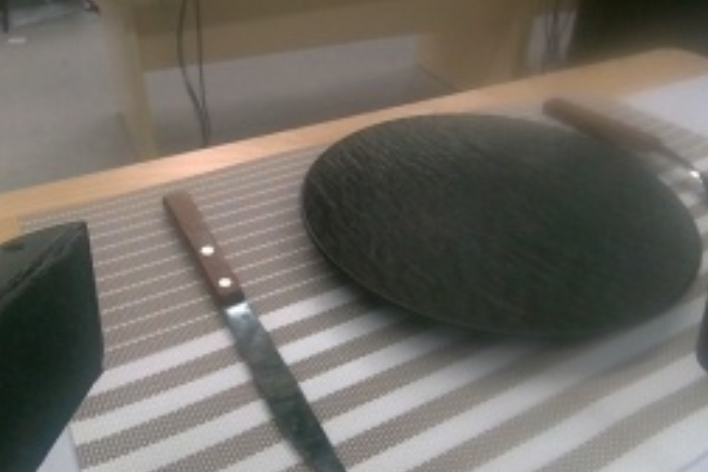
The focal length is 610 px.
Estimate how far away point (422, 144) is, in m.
0.397
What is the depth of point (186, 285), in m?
0.307
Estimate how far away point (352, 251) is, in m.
0.301
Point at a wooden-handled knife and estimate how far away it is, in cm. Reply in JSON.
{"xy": [257, 332], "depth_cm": 27.6}
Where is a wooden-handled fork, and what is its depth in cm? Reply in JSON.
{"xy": [667, 155], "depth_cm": 41.8}
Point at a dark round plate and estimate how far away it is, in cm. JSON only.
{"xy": [498, 220], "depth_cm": 34.4}
